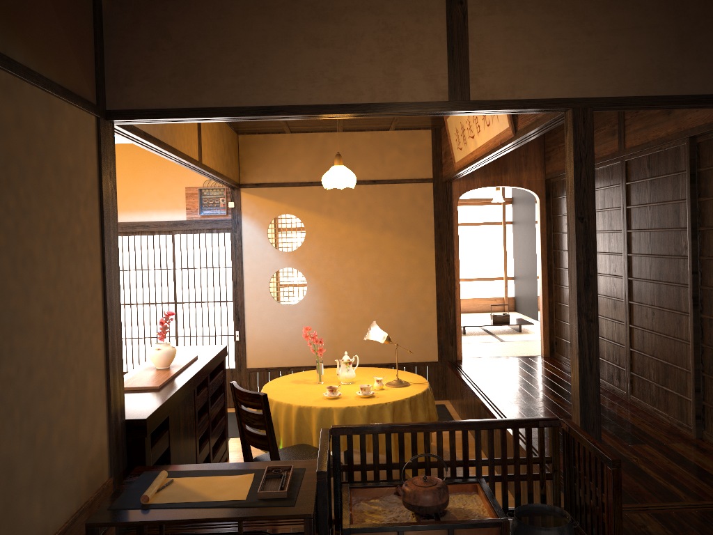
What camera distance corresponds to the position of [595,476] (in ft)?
8.61

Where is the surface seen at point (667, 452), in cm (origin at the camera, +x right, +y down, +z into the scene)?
(195, 127, 387)

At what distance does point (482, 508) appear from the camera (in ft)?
8.46

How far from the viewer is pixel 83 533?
2570 millimetres

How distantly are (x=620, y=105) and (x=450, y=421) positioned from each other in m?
1.75

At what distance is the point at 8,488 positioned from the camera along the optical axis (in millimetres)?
2031

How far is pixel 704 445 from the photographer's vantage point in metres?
3.97

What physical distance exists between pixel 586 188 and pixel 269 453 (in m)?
2.52

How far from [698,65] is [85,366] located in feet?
10.5

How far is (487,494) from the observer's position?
2603 millimetres

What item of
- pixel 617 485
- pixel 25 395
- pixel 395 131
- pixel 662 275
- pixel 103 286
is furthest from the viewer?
pixel 395 131

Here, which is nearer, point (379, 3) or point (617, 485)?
point (617, 485)

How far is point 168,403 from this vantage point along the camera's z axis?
11.4 feet

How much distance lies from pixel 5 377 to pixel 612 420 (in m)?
4.05

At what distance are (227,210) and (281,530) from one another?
14.4 ft

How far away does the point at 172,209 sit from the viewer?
22.4ft

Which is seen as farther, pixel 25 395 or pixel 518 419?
pixel 518 419

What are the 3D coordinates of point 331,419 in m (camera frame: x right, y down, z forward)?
(-0.17, 1.17, 4.23)

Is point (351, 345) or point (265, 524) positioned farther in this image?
point (351, 345)

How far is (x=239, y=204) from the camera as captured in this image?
684 centimetres

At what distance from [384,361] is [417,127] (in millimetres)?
2628

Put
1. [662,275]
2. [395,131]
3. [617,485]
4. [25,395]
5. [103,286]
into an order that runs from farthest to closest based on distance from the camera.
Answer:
[395,131] → [662,275] → [103,286] → [617,485] → [25,395]

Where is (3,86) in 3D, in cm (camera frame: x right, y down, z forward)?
(-119, -55, 208)
